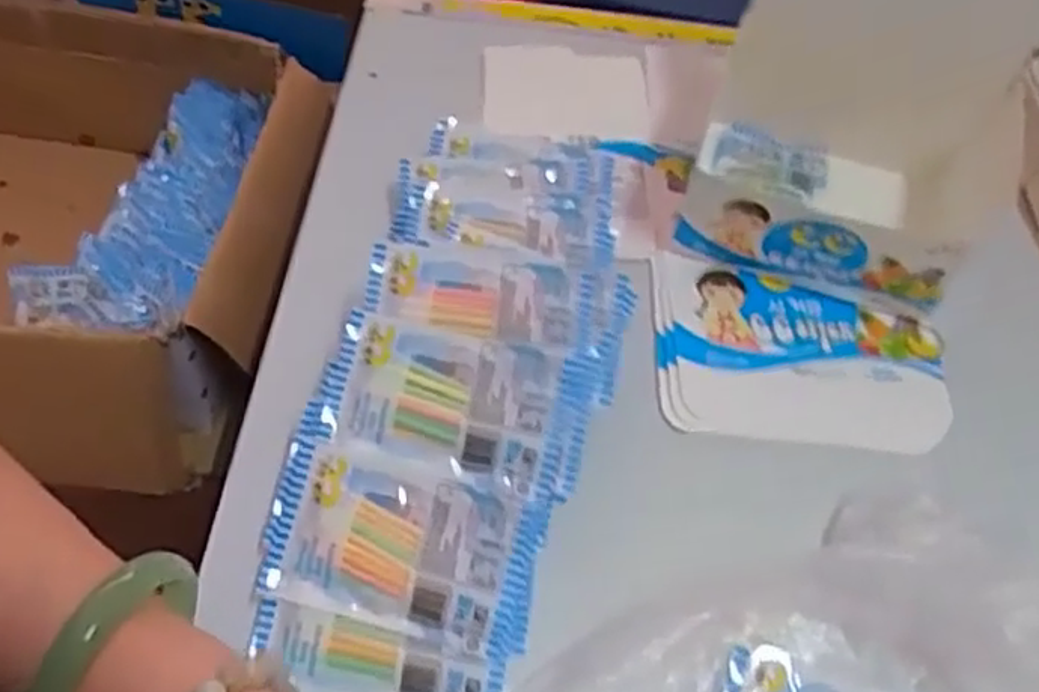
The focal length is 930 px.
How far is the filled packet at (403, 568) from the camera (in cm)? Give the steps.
Endpoints: (267, 517), (531, 601)
Actual size ≈ 11.6 cm
Size in pixels = √((531 − 267)² + (601 − 517)²) = 277 px
Depth = focal length × actual size ÷ size in pixels = 930 × 11.6 ÷ 277 = 38.9 cm
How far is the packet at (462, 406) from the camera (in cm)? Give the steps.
Endpoints: (327, 362), (584, 440)
Actual size ≈ 11.8 cm
Size in pixels = √((584 − 327)² + (440 − 362)²) = 269 px
Depth = focal length × actual size ÷ size in pixels = 930 × 11.8 ÷ 269 = 40.8 cm
